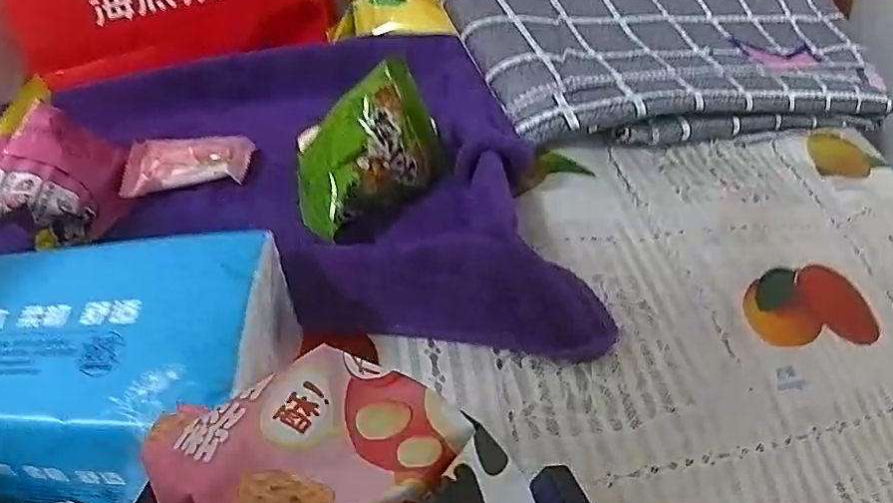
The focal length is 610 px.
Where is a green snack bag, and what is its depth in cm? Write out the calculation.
Position in the image: (371, 153)
Edge pixels: (334, 105), (389, 205)
Apparent span = √((389 − 334)² + (205 − 105)²) = 114 px
Real span ≈ 5.4 cm
Depth = focal length × real span / apparent span = 610 × 5.4 / 114 = 28.9 cm
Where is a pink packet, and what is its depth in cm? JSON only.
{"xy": [160, 162], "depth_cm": 32.5}
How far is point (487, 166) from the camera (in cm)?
26.8
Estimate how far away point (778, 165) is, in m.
0.305
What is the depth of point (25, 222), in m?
0.277
